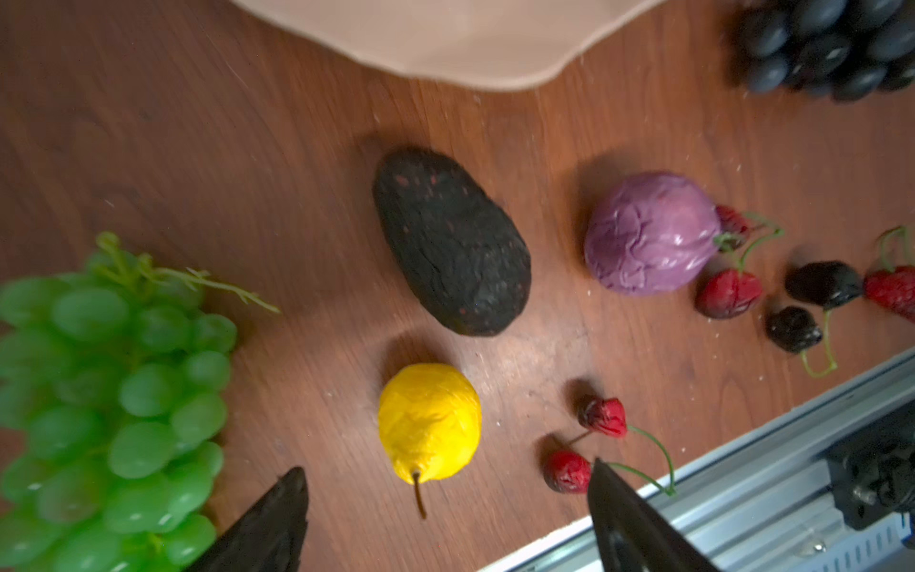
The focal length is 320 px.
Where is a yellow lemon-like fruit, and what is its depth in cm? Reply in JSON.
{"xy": [428, 421], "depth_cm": 14.5}
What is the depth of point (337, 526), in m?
0.193
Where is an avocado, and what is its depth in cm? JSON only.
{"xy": [451, 242], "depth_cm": 13.0}
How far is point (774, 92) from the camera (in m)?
0.209
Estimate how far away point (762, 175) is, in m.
0.215
